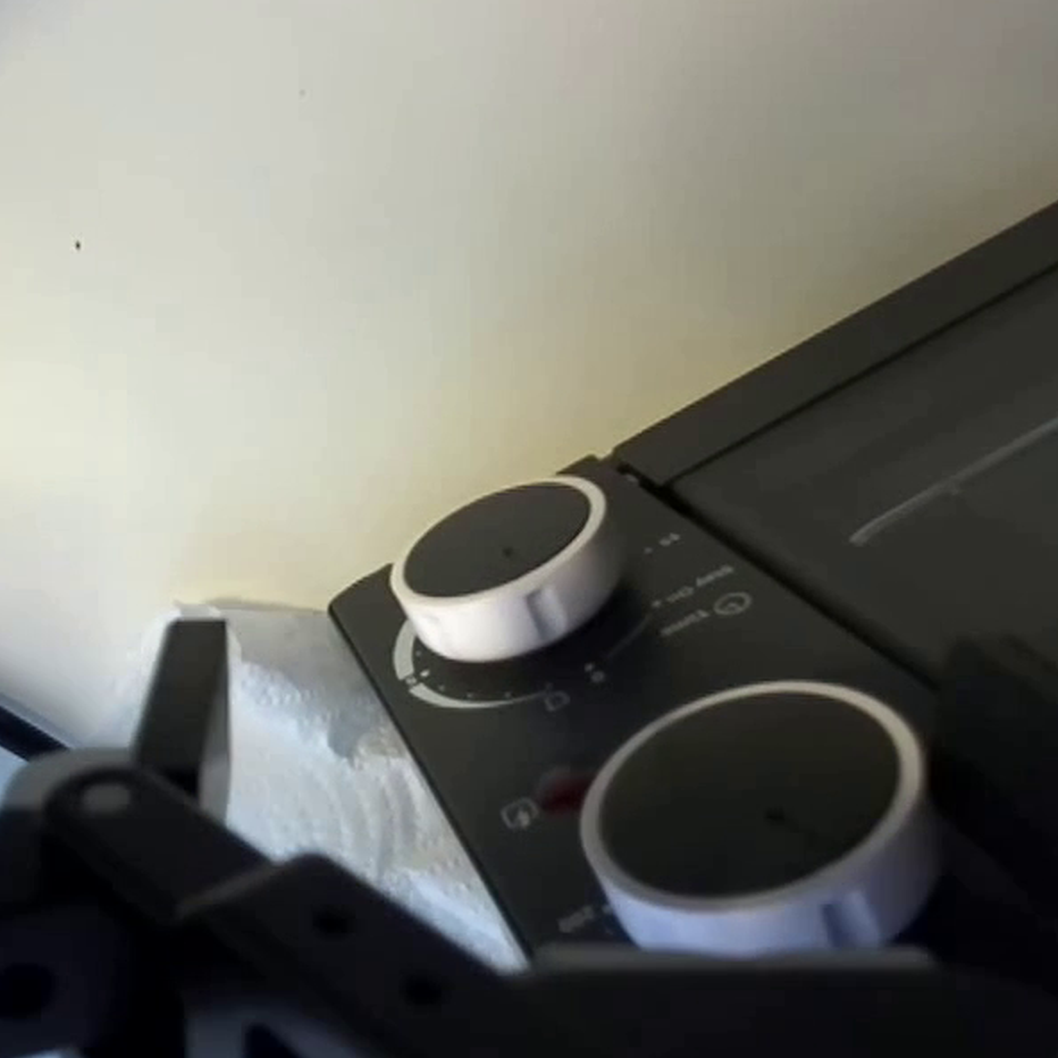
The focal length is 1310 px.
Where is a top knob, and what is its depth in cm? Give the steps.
Position in the image: (506, 578)
Edge pixels: (411, 622), (607, 524)
Span in pixels = √((607 − 411)² + (622 − 524)²) = 219 px
True span ≈ 3.8 cm
Depth = focal length × true span / span in pixels = 1310 × 3.8 / 219 = 22.7 cm
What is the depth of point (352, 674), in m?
0.29
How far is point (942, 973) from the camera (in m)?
0.10
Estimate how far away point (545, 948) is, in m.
0.18
